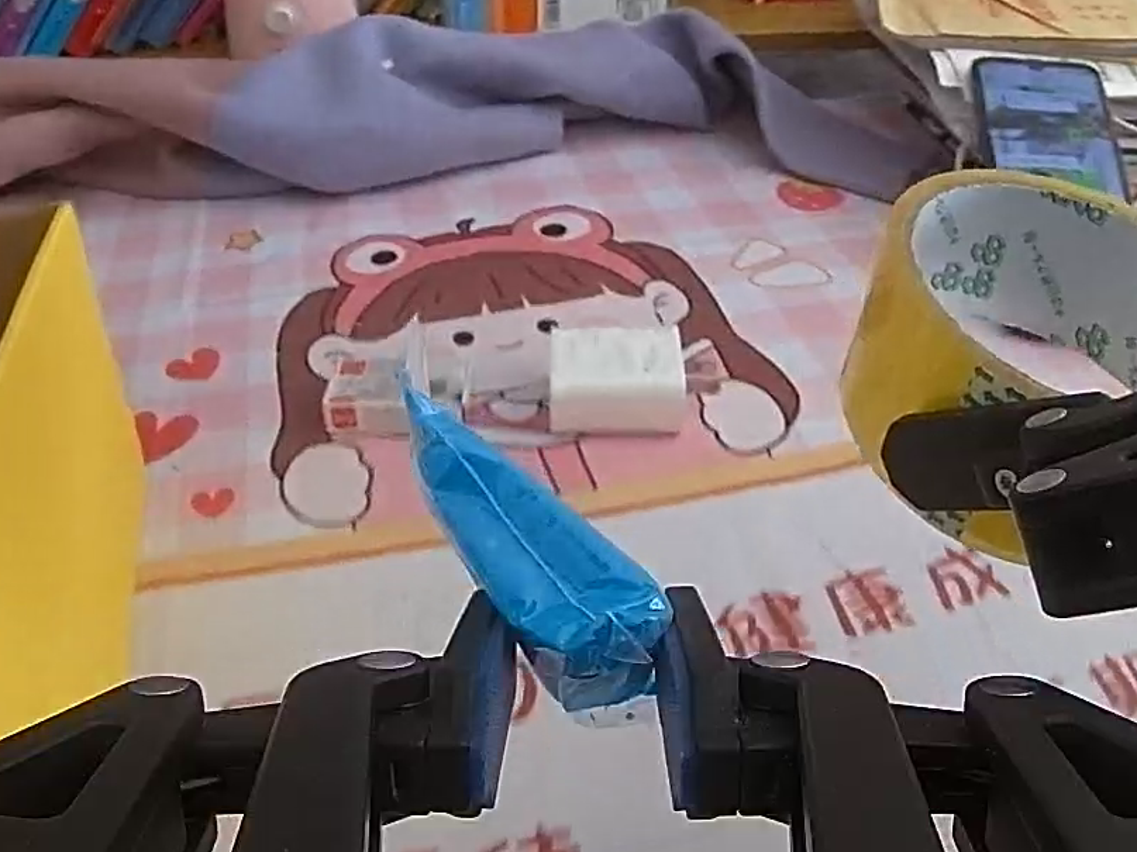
If the phone at (x=1048, y=123) were nudged slightly to the right from the camera's view, would the phone at (x=1048, y=123) and the white charger block at (x=609, y=376) end up closer together or further apart?
Further apart.
If the robot must leave behind whichever item appears nearer the top of the photo, which of the white charger block at (x=609, y=376) or the blue packet at (x=586, y=611) does it take?
The blue packet.
If the arm picks up objects in order from the left of the image to the right, which does it grab first, the blue packet at (x=586, y=611) or the phone at (x=1048, y=123)?
The blue packet.
